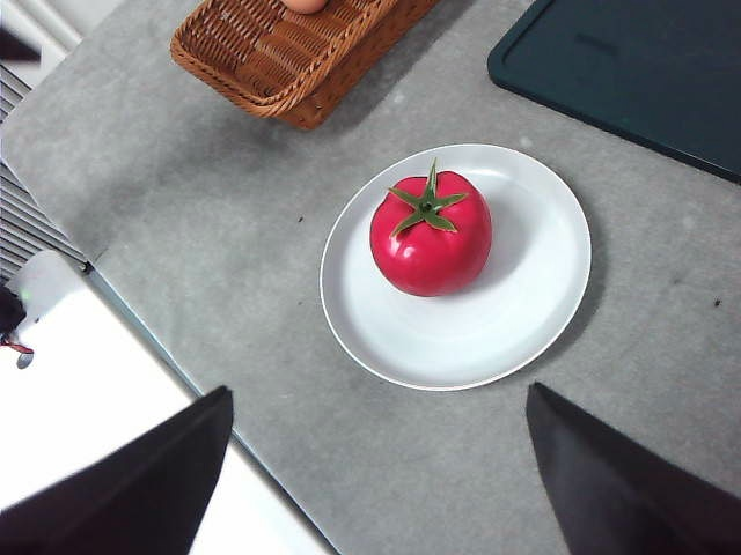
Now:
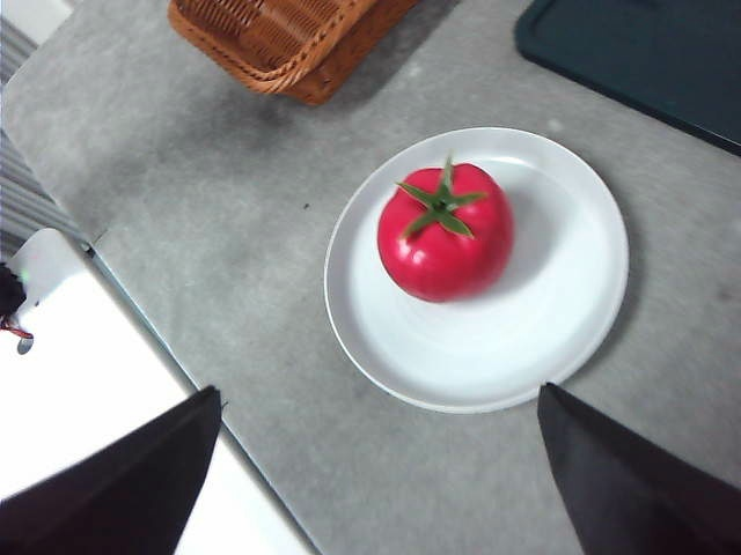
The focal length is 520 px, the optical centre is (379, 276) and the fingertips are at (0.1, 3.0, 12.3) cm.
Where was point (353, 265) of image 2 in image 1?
[346, 269]
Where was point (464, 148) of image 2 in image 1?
[445, 163]
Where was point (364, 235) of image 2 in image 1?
[355, 242]
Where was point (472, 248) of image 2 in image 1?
[456, 242]
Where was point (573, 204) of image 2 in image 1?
[544, 208]
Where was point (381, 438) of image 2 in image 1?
[375, 423]
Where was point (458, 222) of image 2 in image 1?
[443, 220]
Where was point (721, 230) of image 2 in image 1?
[673, 226]
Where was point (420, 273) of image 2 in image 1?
[410, 267]
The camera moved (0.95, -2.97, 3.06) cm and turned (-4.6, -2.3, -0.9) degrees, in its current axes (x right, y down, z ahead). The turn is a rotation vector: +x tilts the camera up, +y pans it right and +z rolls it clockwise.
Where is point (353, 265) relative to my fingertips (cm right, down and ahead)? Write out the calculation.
In image 1: (346, 269)
Lens distortion: small
Without the rotation = (346, 269) rotated by (4.6, 2.3, 0.9) degrees = (367, 227)
Disparity in y = 227 - 265 = -38 px
Pixels from centre = 227 - 276 = -49 px
Depth = (focal length * move down - pixels from centre * move ahead) / disparity = (520 * (-2.97) - (-49) * 3.06) / (-38) = (-1544.4 - (-149.94)) / (-38) = -1394.46 / (-38) = 36.7 cm
Right of the camera = (x - centre x) * depth / focal length = (353 - 379) * 36.7 / 520 = -1.8 cm
Down from the camera = (y - centre y) * depth / focal length = (265 - 276) * 36.7 / 520 = -0.8 cm
Offset = (right, down, depth) - fingertips = (-1.8, -0.8, 36.7) - (0.1, 3.0, 12.3) = (-1.9, -3.8, 24.4) cm
Would the fingertips close on that exact spot? no
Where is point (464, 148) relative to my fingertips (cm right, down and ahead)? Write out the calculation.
In image 1: (445, 163)
Lens distortion: small
Without the rotation = (445, 163) rotated by (4.6, 2.3, 0.9) degrees = (470, 119)
Disparity in y = 119 - 148 = -29 px
Pixels from centre = 119 - 276 = -157 px
Depth = (focal length * move down - pixels from centre * move ahead) / disparity = (520 * (-2.97) - (-157) * 3.06) / (-29) = (-1544.4 - (-480.42)) / (-29) = -1063.98 / (-29) = 36.7 cm
Right of the camera = (x - centre x) * depth / focal length = (464 - 379) * 36.7 / 520 = 6.0 cm
Down from the camera = (y - centre y) * depth / focal length = (148 - 276) * 36.7 / 520 = -9.0 cm
Offset = (right, down, depth) - fingertips = (6.0, -9.0, 36.7) - (0.1, 3.0, 12.3) = (5.9, -12.0, 24.4) cm
Would the fingertips close on that exact spot? no
